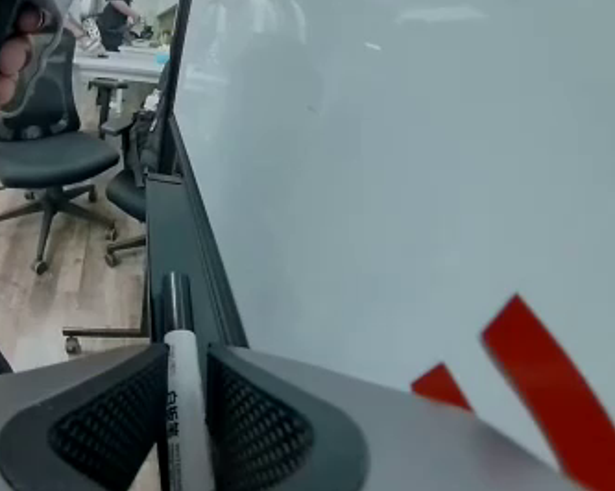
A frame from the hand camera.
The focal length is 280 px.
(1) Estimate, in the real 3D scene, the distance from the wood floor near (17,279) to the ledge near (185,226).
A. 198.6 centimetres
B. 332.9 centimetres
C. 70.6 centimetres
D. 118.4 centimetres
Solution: D
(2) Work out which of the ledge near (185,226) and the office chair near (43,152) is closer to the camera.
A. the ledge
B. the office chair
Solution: A
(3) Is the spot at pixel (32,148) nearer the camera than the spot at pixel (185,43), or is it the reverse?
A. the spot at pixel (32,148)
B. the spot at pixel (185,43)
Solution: B
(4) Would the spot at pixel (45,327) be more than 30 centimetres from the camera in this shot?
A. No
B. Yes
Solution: B
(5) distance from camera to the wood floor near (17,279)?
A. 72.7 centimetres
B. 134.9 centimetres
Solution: A
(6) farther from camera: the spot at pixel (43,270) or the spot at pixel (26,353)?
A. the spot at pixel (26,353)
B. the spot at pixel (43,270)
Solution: B
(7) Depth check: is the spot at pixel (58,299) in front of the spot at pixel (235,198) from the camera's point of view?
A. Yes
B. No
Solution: B
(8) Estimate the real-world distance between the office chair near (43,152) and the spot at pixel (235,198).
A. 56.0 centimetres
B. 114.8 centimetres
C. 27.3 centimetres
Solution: B
